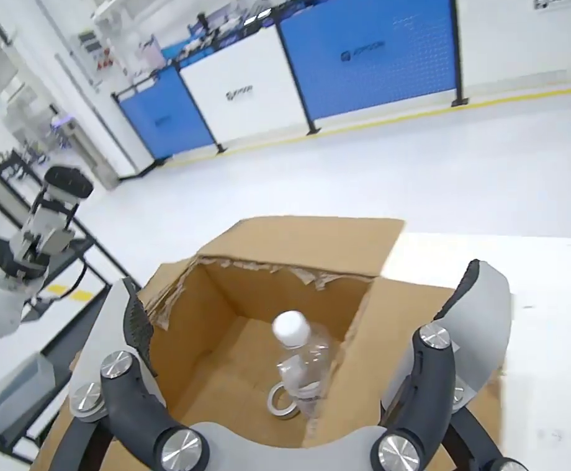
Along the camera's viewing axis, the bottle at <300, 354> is 0.42 meters out.
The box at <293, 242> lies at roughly 0.43 meters from the camera.
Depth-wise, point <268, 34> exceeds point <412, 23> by 0.52 meters.
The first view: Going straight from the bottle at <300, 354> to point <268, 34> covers 3.24 meters.
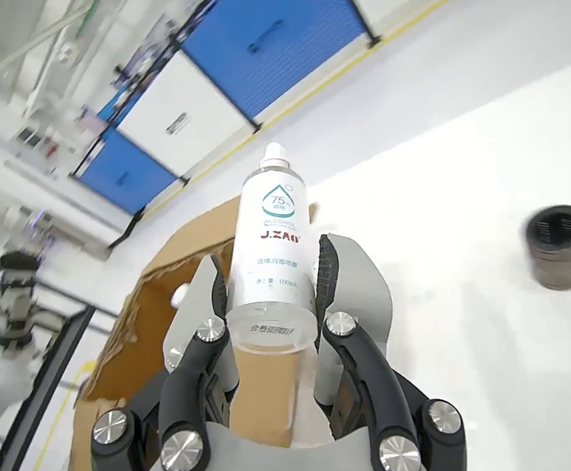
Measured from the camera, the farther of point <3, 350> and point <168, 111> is point <168, 111>.
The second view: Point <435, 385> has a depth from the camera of 0.29 meters.
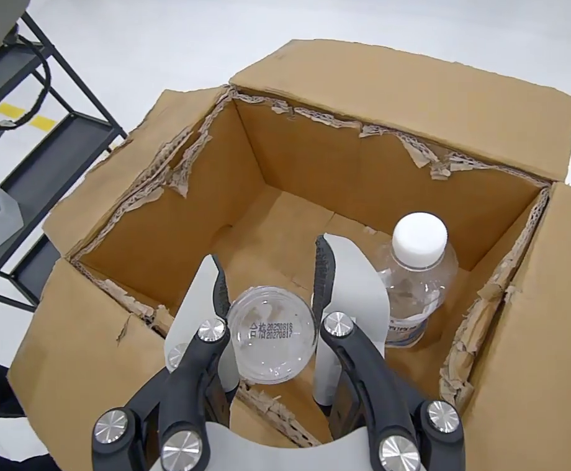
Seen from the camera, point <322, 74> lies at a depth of 0.30 meters.
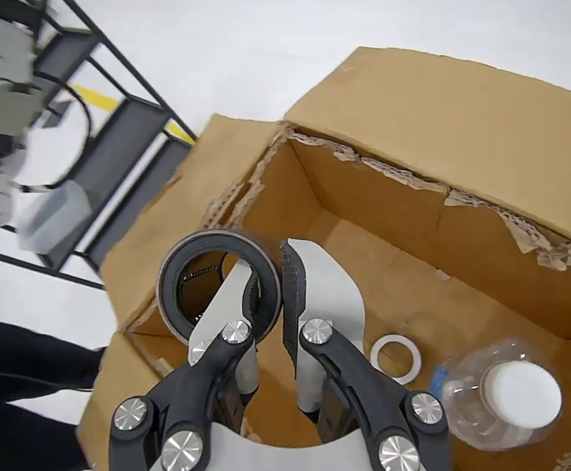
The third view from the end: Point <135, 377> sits 0.52 meters from the camera.
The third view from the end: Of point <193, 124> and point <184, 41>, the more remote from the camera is point <193, 124>.
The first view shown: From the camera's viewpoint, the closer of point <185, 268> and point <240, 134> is point <185, 268>.
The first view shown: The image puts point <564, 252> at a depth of 0.42 meters.
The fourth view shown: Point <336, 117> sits 0.25 meters from the camera.
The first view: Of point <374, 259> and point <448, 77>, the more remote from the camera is point <448, 77>.
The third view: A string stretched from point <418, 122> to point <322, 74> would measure 0.11 meters.
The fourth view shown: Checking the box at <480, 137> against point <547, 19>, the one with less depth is the box at <480, 137>.
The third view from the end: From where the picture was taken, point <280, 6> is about 2.55 meters away.
